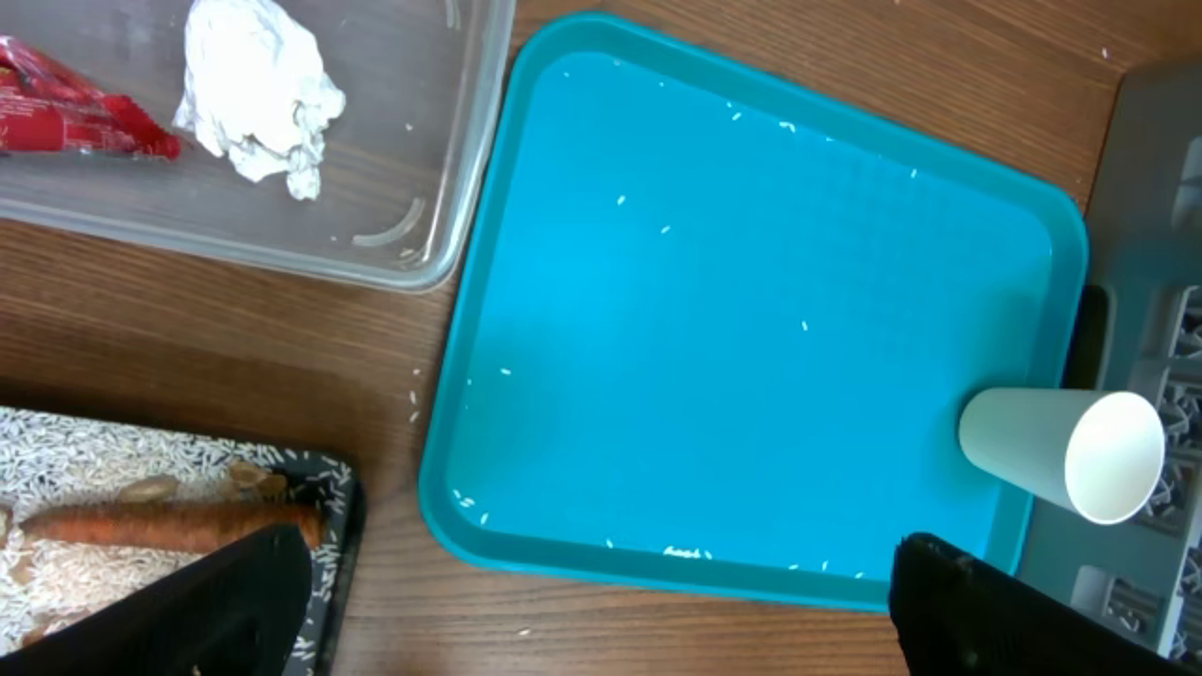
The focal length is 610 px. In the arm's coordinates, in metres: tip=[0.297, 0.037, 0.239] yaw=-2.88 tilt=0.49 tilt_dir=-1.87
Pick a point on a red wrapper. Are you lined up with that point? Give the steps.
Red wrapper: pixel (61, 115)
Spot straight below the gripper: (478, 379)
Gap right in the image ≈ -0.172 m
Gap up in the image ≈ 0.116 m
Image right, in the arm's axes = (cos(yaw), sin(yaw)) = (cos(-2.88), sin(-2.88)) = (-0.966, -0.259)
Image up, in the arm's axes = (-sin(yaw), cos(yaw)) = (0.259, -0.966)
Move = gap right · image right + gap up · image up = -0.172 · (-0.966, -0.259) + 0.116 · (0.259, -0.966) = (0.196, -0.068) m
Target = tip + move = (0.297, 0.037) + (0.196, -0.068) = (0.493, -0.031) m
Distance to move = √(0.196² + (-0.068)²) = 0.207 m
Lined up (within 0.02 m)? 0.207 ≥ 0.02, so no
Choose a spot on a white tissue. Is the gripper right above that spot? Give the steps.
White tissue: pixel (260, 104)
Spot straight below the gripper: (478, 379)
Gap right in the image ≈ -0.094 m
Gap up in the image ≈ 0.125 m
Image right, in the arm's axes = (cos(yaw), sin(yaw)) = (cos(-2.88), sin(-2.88)) = (-0.966, -0.259)
Image up, in the arm's axes = (-sin(yaw), cos(yaw)) = (0.259, -0.966)
Move = gap right · image right + gap up · image up = -0.094 · (-0.966, -0.259) + 0.125 · (0.259, -0.966) = (0.123, -0.096) m
Target = tip + move = (0.297, 0.037) + (0.123, -0.096) = (0.420, -0.059) m
Distance to move = √(0.123² + (-0.096)²) = 0.156 m
Lined up (within 0.02 m)? 0.156 ≥ 0.02, so no
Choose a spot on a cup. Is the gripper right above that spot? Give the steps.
Cup: pixel (1071, 442)
Spot straight below the gripper: (478, 379)
Gap right in the image ≈ 0.316 m
Gap up in the image ≈ -0.034 m
Image right, in the arm's axes = (cos(yaw), sin(yaw)) = (cos(-2.88), sin(-2.88)) = (-0.966, -0.259)
Image up, in the arm's axes = (-sin(yaw), cos(yaw)) = (0.259, -0.966)
Move = gap right · image right + gap up · image up = 0.316 · (-0.966, -0.259) + (-0.034) · (0.259, -0.966) = (-0.314, -0.049) m
Target = tip + move = (0.297, 0.037) + (-0.314, -0.049) = (-0.017, -0.012) m
Distance to move = √((-0.314)² + (-0.049)²) = 0.318 m
Lined up (within 0.02 m)? 0.318 ≥ 0.02, so no
